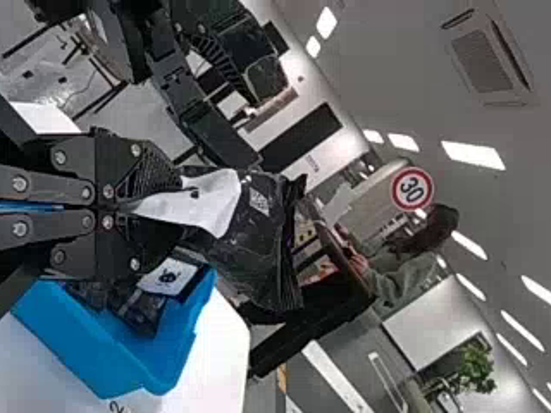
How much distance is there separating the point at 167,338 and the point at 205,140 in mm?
270

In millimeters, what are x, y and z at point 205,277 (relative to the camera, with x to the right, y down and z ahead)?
(-107, 111, 589)

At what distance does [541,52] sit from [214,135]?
2.820 m

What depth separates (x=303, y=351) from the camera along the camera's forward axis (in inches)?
140.64

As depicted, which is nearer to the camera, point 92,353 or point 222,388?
point 92,353

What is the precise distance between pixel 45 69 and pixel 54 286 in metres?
2.463

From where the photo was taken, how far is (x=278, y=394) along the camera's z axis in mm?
2544

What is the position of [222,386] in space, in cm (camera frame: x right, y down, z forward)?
(-8.2, 28.4, 59.5)

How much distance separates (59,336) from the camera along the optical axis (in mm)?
368

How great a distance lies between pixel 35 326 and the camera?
1.217ft

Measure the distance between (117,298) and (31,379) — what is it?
0.146 meters

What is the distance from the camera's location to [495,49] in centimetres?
259.4

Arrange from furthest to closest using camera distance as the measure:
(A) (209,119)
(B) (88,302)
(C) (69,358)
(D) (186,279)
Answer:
(D) (186,279)
(B) (88,302)
(C) (69,358)
(A) (209,119)

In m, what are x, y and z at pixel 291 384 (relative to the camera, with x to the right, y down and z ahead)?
(0.128, 1.360, 2.844)

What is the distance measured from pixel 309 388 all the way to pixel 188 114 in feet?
10.578

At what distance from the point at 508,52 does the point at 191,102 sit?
297.1 centimetres

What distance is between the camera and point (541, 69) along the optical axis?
7.876 feet

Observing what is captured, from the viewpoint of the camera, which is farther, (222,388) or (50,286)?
(222,388)

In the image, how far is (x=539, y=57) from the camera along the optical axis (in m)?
2.341

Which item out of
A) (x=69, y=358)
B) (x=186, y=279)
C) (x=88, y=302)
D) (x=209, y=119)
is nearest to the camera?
(x=209, y=119)

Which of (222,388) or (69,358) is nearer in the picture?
(69,358)

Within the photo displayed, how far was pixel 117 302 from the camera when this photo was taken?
488mm

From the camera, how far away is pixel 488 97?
3.029 meters
